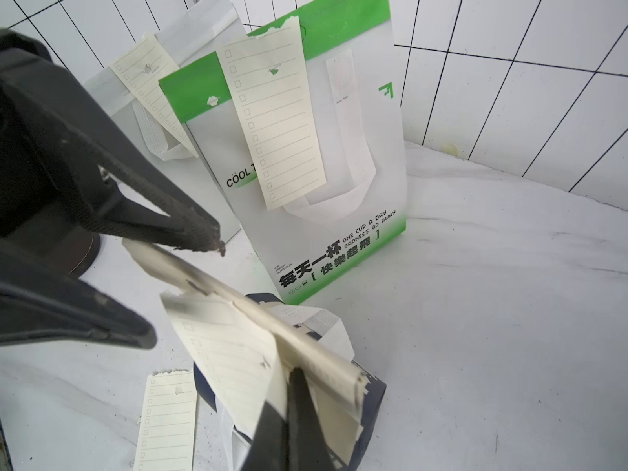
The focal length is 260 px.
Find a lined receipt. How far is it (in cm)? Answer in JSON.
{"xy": [261, 61], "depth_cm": 21.2}
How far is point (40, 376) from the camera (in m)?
0.376
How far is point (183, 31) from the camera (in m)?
0.335
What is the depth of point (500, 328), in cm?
29.7
